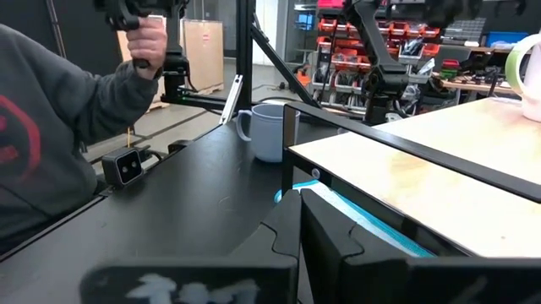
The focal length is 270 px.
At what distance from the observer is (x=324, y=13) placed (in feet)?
6.744

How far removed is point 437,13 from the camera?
0.402 meters

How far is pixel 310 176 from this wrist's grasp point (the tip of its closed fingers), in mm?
362

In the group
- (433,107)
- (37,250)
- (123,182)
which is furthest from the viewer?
(433,107)

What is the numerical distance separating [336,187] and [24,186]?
527 mm

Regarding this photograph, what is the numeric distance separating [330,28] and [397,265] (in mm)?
2333

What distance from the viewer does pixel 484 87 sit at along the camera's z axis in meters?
1.998

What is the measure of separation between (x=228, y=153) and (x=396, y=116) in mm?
460

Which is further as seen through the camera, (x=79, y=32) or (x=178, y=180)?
(x=79, y=32)

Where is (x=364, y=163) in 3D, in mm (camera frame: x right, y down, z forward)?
(64, 8, 187)

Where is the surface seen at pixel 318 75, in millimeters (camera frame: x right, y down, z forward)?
(384, -634, 2252)

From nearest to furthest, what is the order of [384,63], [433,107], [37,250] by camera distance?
[37,250]
[384,63]
[433,107]

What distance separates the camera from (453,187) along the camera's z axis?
16.2 centimetres

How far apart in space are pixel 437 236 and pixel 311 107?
10.1 centimetres

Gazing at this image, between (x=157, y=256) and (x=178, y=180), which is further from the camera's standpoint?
(x=178, y=180)

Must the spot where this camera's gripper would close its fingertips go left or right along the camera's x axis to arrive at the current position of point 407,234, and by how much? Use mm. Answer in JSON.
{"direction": "right", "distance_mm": 57}

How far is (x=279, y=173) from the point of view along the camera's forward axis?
1.532 feet

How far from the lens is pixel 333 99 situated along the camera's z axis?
225.0 centimetres

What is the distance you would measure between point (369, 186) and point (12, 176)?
0.548 metres

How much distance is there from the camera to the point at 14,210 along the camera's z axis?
427mm

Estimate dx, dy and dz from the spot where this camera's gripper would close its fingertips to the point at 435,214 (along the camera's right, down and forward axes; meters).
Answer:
(0.072, 0.013, 0.028)

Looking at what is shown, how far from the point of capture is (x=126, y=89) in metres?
0.539

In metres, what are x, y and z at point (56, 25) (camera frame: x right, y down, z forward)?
(-1.310, -0.770, 1.643)

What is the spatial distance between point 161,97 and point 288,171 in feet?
2.474

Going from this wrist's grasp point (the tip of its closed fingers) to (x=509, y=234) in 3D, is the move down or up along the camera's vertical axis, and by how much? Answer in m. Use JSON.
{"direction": "down", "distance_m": 0.019}

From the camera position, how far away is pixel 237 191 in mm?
412

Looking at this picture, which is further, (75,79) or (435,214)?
(75,79)
